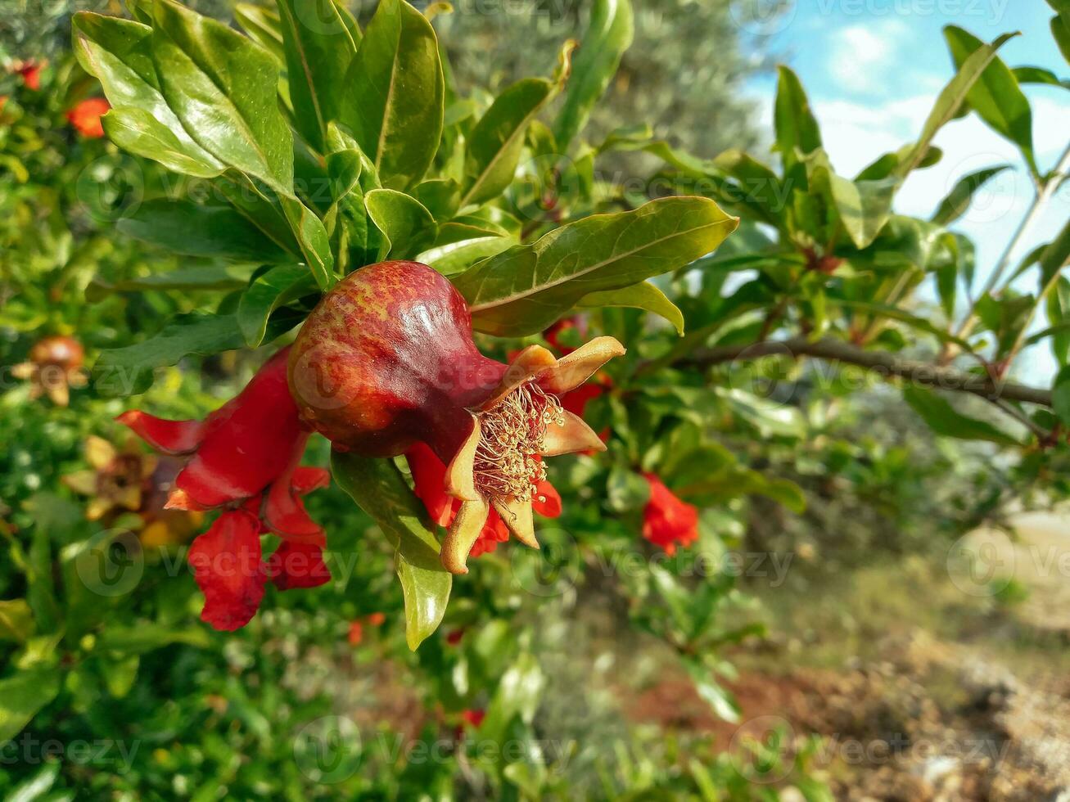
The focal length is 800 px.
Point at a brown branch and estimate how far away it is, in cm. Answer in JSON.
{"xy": [877, 366], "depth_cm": 25.9}
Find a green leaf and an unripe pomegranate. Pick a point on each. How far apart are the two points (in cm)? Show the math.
Green leaf: pixel (589, 261), depth ≈ 15.3 cm
Unripe pomegranate: pixel (440, 393), depth ≈ 15.0 cm
Difference across the image ≈ 3.8 cm
Depth difference = 15.3 - 15.0 = 0.3 cm
Distance = sqrt(difference across the image^2 + depth difference^2) = sqrt(3.8^2 + 0.3^2) = 3.8 cm
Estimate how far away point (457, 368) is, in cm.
15.1
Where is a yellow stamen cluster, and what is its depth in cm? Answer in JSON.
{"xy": [515, 442], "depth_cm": 16.1}
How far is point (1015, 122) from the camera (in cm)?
24.8
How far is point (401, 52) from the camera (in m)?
0.168
